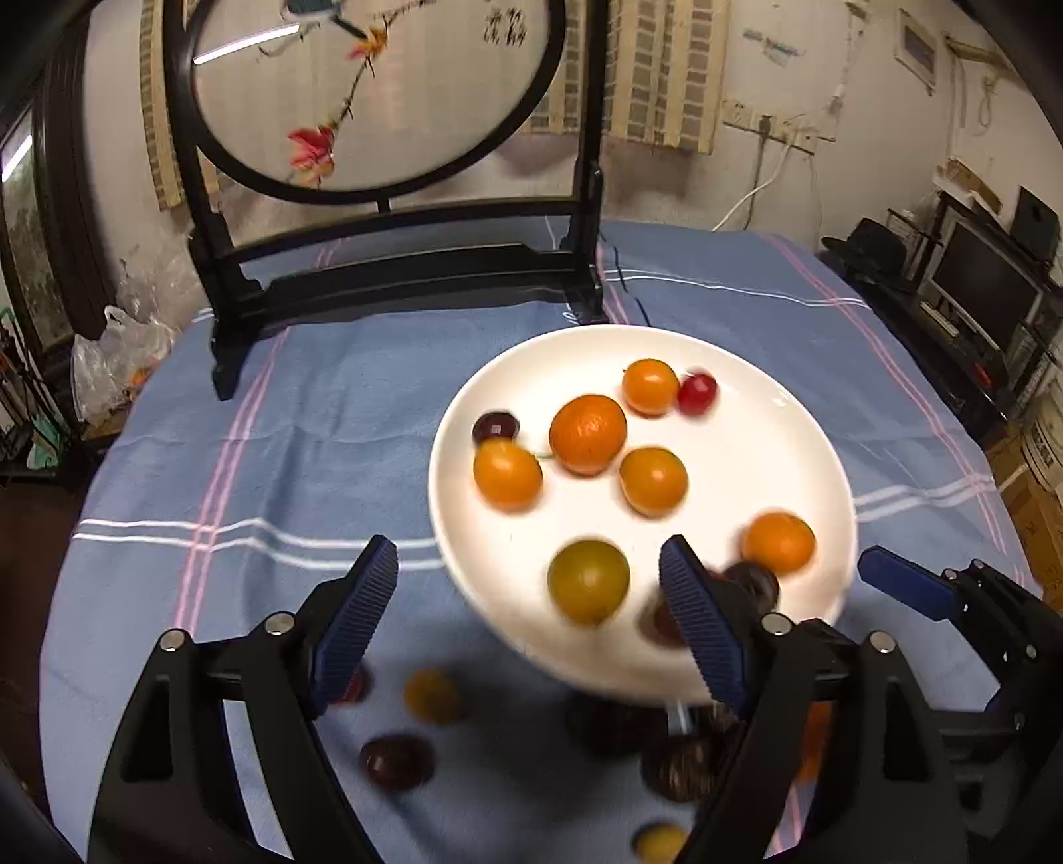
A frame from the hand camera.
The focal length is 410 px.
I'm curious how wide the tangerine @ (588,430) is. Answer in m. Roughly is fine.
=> 0.04 meters
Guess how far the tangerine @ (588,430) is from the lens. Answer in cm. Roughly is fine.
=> 22 centimeters
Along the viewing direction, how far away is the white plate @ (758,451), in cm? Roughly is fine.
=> 25 centimeters
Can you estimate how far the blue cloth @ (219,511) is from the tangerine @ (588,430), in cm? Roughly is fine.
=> 24 centimeters
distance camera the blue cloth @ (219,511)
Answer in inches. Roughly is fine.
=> 8 inches
